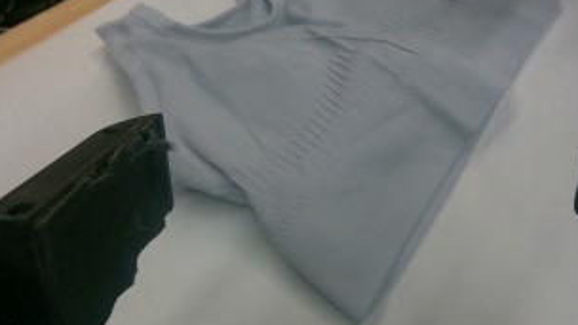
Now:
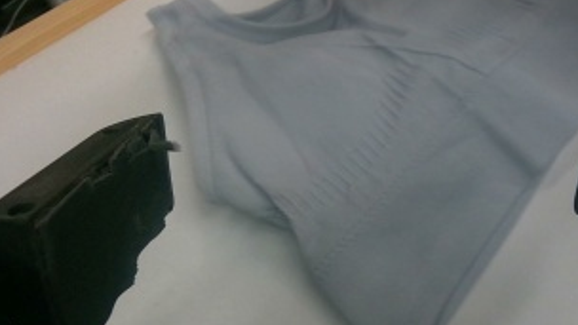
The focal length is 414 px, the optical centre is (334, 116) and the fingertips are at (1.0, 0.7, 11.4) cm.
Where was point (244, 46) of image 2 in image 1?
[194, 47]
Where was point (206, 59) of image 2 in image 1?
[158, 61]
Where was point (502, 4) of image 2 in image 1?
[430, 2]
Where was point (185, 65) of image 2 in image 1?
[136, 67]
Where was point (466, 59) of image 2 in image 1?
[400, 43]
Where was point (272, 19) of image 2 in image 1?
[221, 27]
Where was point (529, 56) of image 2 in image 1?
[456, 40]
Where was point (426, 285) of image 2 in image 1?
[378, 240]
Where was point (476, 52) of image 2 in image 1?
[408, 37]
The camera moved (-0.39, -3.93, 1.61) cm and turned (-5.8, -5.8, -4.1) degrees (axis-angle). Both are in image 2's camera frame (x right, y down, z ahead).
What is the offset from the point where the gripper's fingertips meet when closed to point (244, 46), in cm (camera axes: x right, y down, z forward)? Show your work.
Same point in image 1: (194, 47)
Lens distortion: small
Without the rotation = (194, 47) rotated by (5.8, 5.8, 4.1) degrees = (243, -3)
Disparity in y = -3 − 46 = -49 px
Pixels from centre = -3 − 116 = -119 px
Depth = (focal length × move down − pixels from centre × move ahead) ÷ disparity = (414 × (-3.93) − (-119) × 1.61) ÷ (-49) = (-1627.02 − (-191.59)) ÷ (-49) = -1435.43 ÷ (-49) = 29.3 cm
Right of the camera = (x − centre x) × depth ÷ focal length = (244 − 334) × 29.3 ÷ 414 = -6.4 cm
Down from the camera = (y − centre y) × depth ÷ focal length = (46 − 116) × 29.3 ÷ 414 = -5.0 cm
Offset = (right, down, depth) − fingertips = (-6.4, -5.0, 29.3) − (1.0, 0.7, 11.4) = (-7.4, -5.7, 17.9) cm
Would the fingertips close on that exact spot? no
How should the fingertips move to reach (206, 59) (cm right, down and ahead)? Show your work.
Same point in image 1: (158, 61)
Lens distortion: small
Without the rotation = (158, 61) rotated by (5.8, 5.8, 4.1) degrees = (208, 10)
Disparity in y = 10 − 59 = -49 px
Pixels from centre = 10 − 116 = -106 px
Depth = (focal length × move down − pixels from centre × move ahead) ÷ disparity = (414 × (-3.93) − (-106) × 1.61) ÷ (-49) = (-1627.02 − (-170.66)) ÷ (-49) = -1456.36 ÷ (-49) = 29.7 cm
Right of the camera = (x − centre x) × depth ÷ focal length = (206 − 334) × 29.7 ÷ 414 = -9.2 cm
Down from the camera = (y − centre y) × depth ÷ focal length = (59 − 116) × 29.7 ÷ 414 = -4.1 cm
Offset = (right, down, depth) − fingertips = (-9.2, -4.1, 29.7) − (1.0, 0.7, 11.4) = (-10.2, -4.8, 18.3) cm
Would the fingertips close on that exact spot? no
